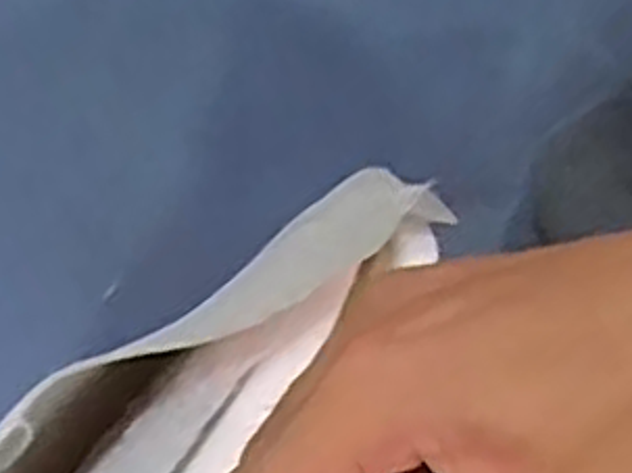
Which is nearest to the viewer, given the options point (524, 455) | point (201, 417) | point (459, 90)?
point (524, 455)

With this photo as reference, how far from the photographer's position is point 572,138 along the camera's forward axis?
518 mm

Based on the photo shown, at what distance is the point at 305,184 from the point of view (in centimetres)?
62.0

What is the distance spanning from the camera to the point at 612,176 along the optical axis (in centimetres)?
50.4

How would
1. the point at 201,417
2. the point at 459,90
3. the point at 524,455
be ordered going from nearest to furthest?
the point at 524,455
the point at 201,417
the point at 459,90

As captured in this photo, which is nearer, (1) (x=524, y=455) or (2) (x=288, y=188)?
(1) (x=524, y=455)

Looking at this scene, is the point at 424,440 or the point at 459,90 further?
the point at 459,90

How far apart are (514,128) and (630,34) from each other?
0.285ft

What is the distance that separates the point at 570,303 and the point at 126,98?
0.421 m

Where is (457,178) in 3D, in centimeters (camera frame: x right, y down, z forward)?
(7.0, -2.9, 59.8)

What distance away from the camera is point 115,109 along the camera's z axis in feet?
2.079

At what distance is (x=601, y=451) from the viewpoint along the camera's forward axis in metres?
0.243

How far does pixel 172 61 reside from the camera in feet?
2.102

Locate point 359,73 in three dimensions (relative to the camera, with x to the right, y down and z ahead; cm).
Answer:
(2.3, -8.3, 62.4)

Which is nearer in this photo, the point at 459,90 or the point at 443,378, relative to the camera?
the point at 443,378

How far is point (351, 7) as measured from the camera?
0.637 meters

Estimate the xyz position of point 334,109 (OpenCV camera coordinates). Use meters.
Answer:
(0.010, -0.065, 0.622)

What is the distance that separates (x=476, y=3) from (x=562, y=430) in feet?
1.379

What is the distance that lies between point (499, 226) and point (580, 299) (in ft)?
1.105

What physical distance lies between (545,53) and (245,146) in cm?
16.1

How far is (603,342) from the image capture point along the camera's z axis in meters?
0.245

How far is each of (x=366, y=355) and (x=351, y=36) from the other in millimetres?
395

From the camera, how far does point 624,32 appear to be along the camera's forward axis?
0.630 metres
